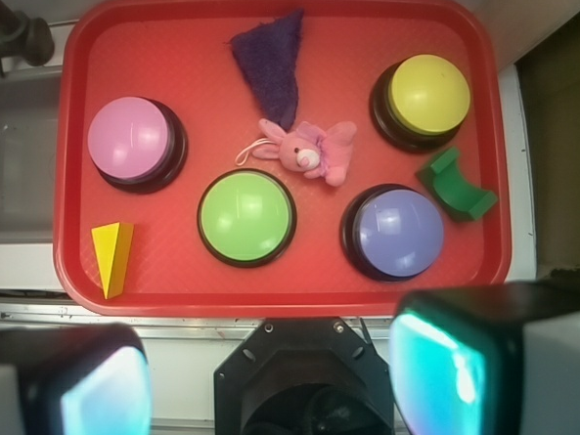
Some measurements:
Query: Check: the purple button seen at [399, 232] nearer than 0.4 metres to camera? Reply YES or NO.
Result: YES
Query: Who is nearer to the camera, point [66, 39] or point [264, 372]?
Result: Point [264, 372]
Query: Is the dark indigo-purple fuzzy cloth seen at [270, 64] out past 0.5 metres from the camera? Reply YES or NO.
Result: NO
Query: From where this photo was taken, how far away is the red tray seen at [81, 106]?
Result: 0.30 metres
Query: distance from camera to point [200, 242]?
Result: 0.30 metres
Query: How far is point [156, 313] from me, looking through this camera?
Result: 0.28 metres
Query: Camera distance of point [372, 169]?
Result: 0.31 metres
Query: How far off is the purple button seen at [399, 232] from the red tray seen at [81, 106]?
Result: 0.32 metres
